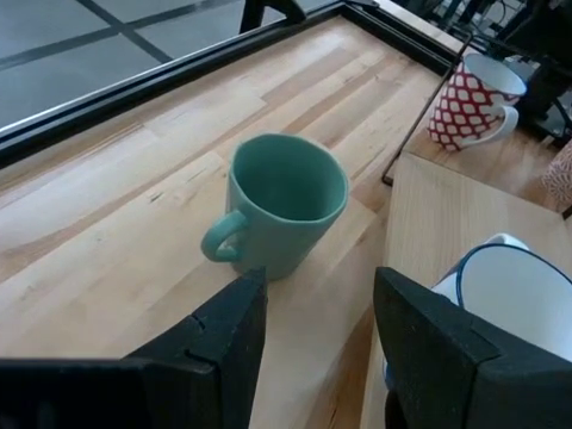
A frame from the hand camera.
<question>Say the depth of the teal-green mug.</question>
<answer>Around 35.4 cm.</answer>
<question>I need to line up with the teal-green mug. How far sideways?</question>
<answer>Left by 1.8 cm.</answer>
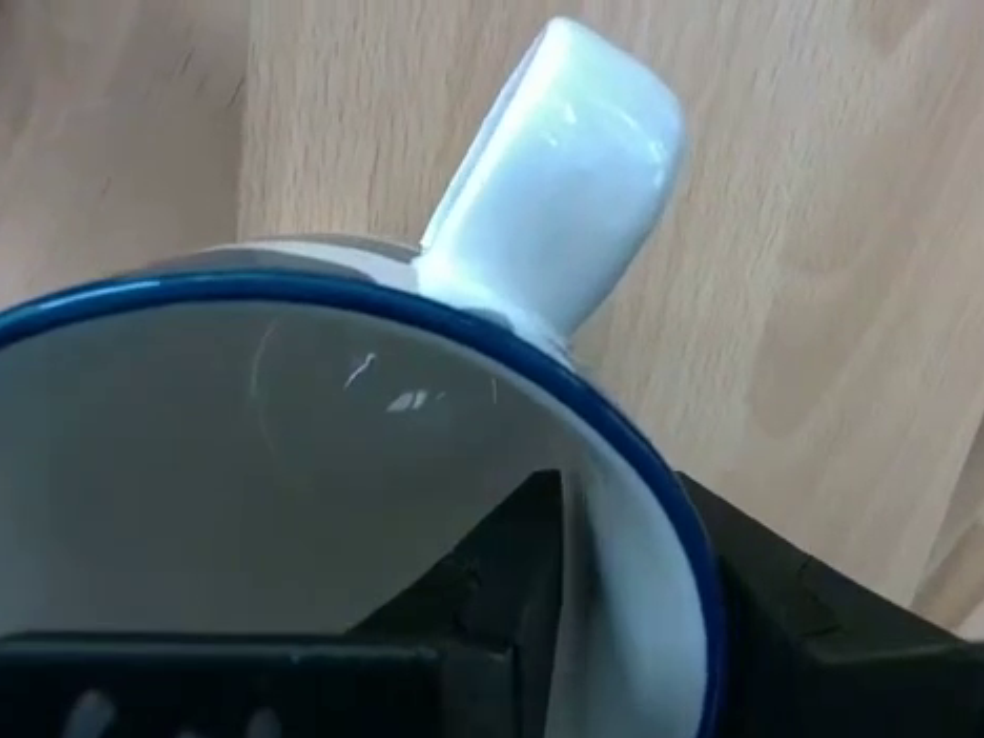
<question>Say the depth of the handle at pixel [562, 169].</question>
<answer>Around 8.1 cm.</answer>
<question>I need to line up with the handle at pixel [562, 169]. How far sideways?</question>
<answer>Left by 0.9 cm.</answer>
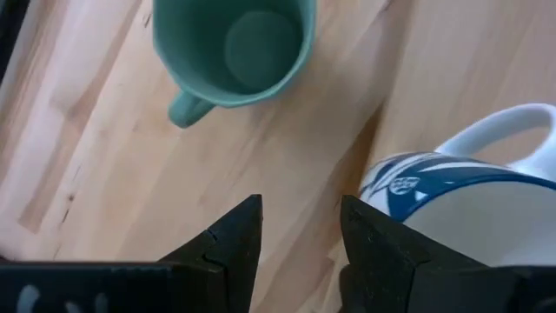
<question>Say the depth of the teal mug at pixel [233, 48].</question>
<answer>Around 23.6 cm.</answer>
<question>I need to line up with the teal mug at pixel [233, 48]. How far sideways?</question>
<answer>Left by 5.0 cm.</answer>
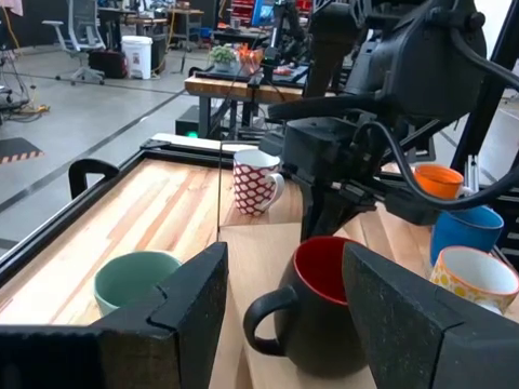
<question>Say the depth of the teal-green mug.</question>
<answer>Around 38.6 cm.</answer>
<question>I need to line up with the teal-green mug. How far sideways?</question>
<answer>Left by 15.0 cm.</answer>
